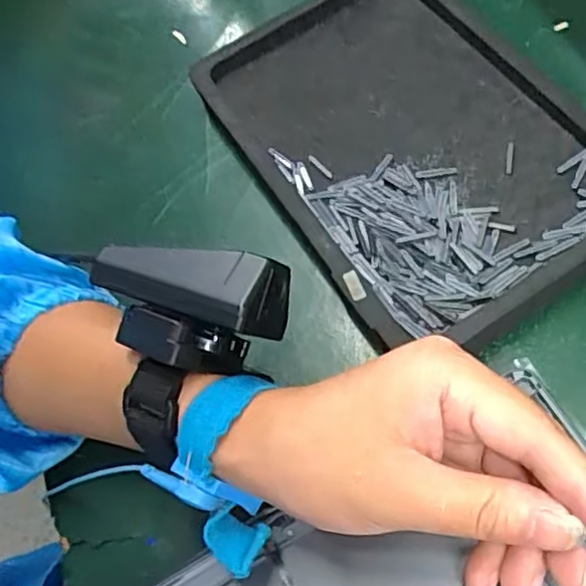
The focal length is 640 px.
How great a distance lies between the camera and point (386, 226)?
0.322 m

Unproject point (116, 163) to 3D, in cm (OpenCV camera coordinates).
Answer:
(-10.3, -7.7, 42.5)

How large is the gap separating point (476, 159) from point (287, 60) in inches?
5.38

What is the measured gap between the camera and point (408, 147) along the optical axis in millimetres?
347

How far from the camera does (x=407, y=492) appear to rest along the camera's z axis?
7.31 inches

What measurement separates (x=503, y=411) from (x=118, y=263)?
15.2 centimetres

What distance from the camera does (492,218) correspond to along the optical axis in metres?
0.309

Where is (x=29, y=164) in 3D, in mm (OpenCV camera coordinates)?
(-161, -79, 450)

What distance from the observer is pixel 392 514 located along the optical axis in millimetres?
188

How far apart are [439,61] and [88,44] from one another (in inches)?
9.79

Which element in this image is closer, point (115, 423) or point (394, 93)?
point (115, 423)

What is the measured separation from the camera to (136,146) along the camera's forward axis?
422 mm

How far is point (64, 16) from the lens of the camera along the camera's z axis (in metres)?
0.508

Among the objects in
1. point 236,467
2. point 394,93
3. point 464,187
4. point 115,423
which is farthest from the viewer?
point 394,93

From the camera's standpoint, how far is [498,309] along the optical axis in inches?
10.96

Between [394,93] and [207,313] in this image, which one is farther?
[394,93]

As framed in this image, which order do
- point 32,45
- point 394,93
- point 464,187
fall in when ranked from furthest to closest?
1. point 32,45
2. point 394,93
3. point 464,187

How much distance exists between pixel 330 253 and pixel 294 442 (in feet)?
0.434

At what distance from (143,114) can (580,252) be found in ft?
0.929

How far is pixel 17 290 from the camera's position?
0.953ft

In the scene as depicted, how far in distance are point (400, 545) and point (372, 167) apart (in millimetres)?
198

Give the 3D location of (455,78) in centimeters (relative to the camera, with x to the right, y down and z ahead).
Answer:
(9.4, -12.0, 36.1)
